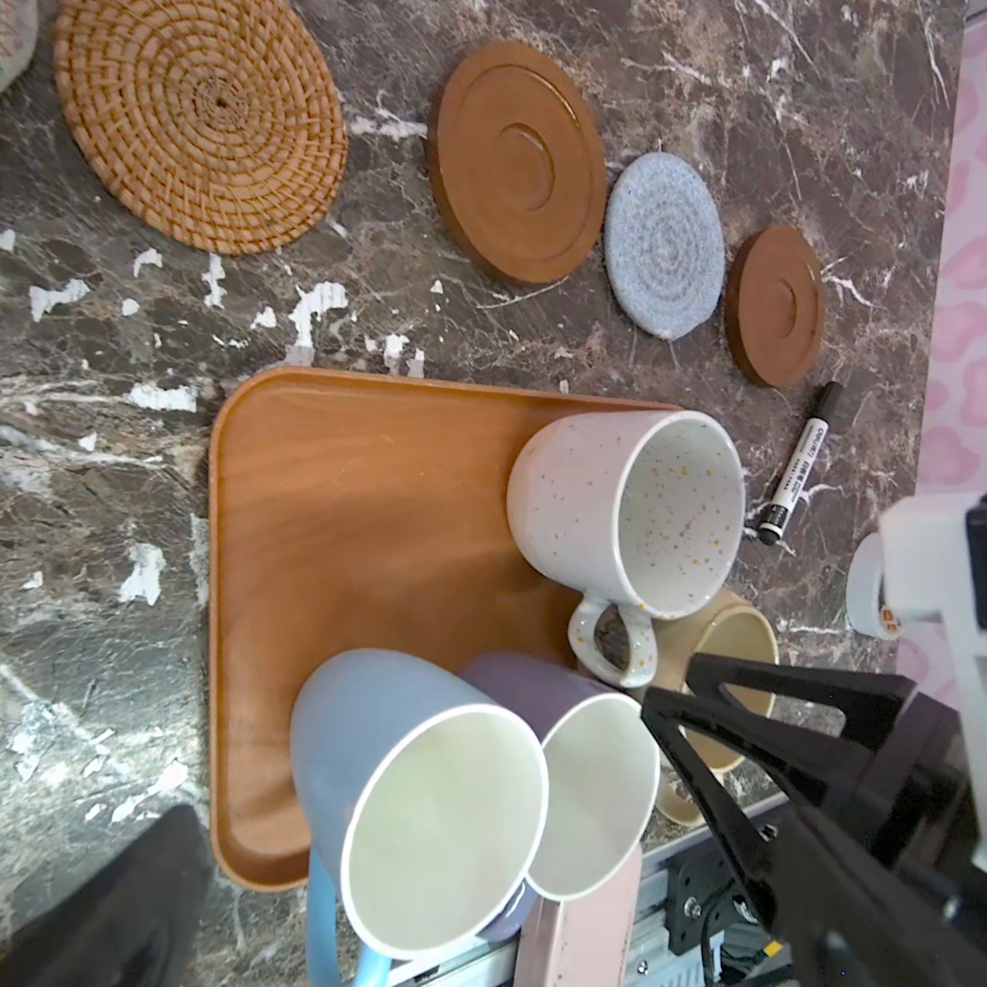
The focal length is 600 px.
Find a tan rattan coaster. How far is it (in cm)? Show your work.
Position in the image: (201, 101)
Endpoints: (63, 109), (341, 109)
Apparent size = 341 - 63 = 278 px
Real size ≈ 10.4 cm
Depth = focal length * real size / apparent size = 600 * 10.4 / 278 = 22.4 cm
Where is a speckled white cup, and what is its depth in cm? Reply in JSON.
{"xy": [659, 530], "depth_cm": 33.0}
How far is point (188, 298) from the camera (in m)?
0.243
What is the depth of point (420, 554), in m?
0.307
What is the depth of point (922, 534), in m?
0.162
